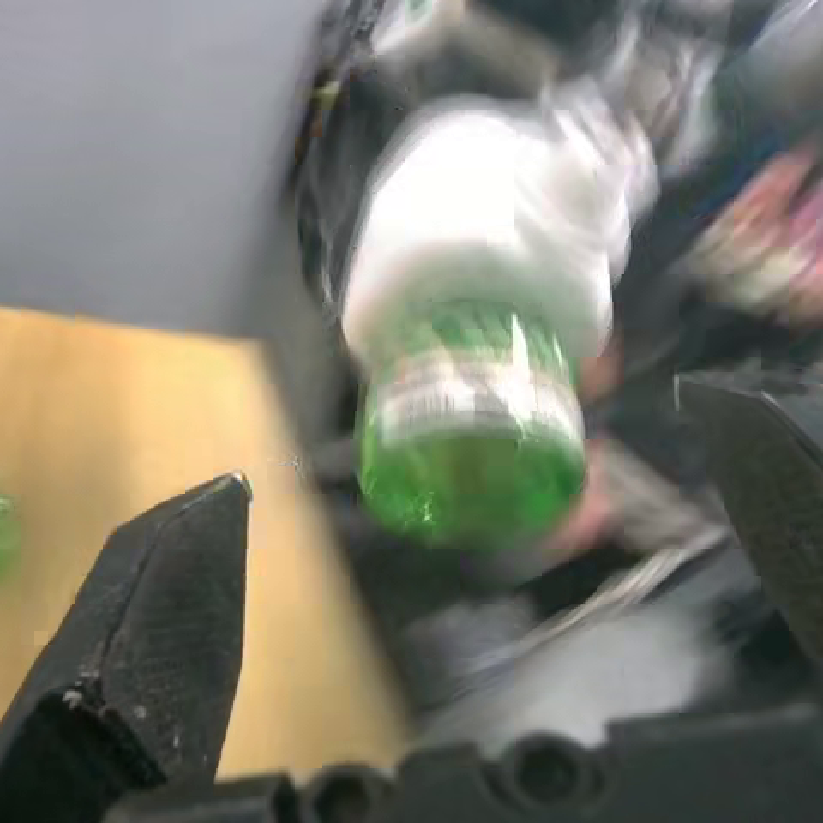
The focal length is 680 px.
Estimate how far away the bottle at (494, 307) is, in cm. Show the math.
True size ≈ 4.9 cm
Endpoints: (350, 273), (607, 334)
Apparent size = √((607 - 350)² + (334 - 273)²) = 264 px
Distance from the camera = focal length × true size / apparent size = 680 × 4.9 / 264 = 12.6 cm
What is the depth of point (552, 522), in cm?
9.9
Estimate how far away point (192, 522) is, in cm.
8.8
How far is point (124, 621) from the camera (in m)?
0.067
